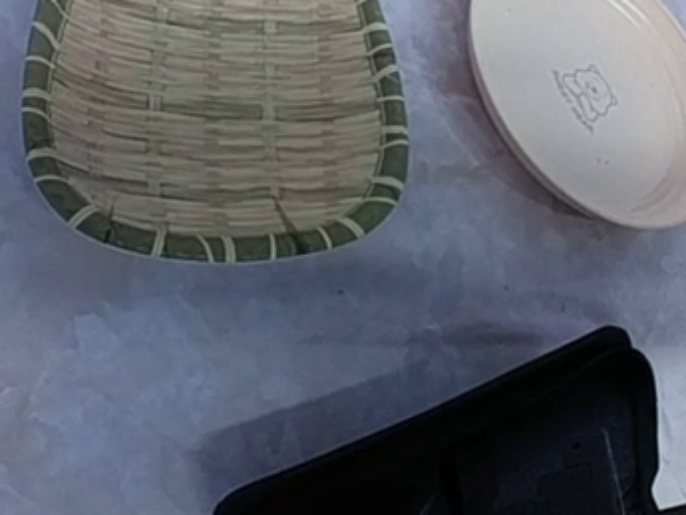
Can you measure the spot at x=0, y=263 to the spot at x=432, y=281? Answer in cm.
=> Roughly 19.8 cm in a straight line.
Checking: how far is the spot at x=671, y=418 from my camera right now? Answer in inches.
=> 14.6 in or so.
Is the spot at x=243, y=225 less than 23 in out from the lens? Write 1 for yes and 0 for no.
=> 1
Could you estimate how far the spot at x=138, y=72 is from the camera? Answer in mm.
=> 301 mm, roughly.
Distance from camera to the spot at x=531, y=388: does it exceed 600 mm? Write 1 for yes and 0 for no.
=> 0
